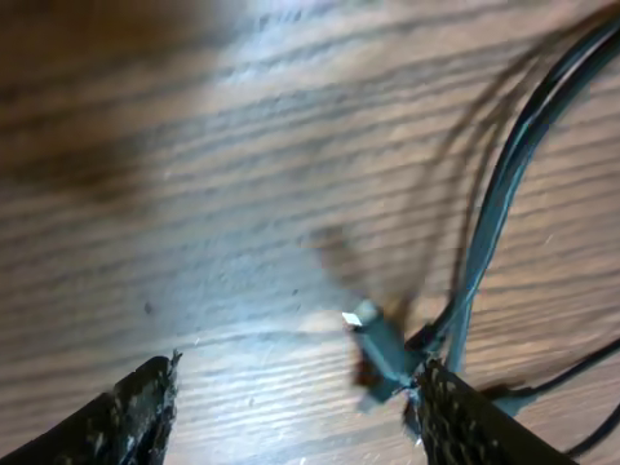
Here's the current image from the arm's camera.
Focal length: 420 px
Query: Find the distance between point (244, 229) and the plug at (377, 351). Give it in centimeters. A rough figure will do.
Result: roughly 7 centimeters
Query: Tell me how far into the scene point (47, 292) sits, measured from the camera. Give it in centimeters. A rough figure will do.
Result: Approximately 12 centimeters.
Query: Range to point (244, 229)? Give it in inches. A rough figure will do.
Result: 5 inches or so.
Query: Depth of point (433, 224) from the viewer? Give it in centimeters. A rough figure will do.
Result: Looks like 14 centimeters.
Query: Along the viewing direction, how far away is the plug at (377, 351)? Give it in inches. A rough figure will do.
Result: It's roughly 6 inches from the lens.
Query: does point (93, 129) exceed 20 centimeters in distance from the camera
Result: No
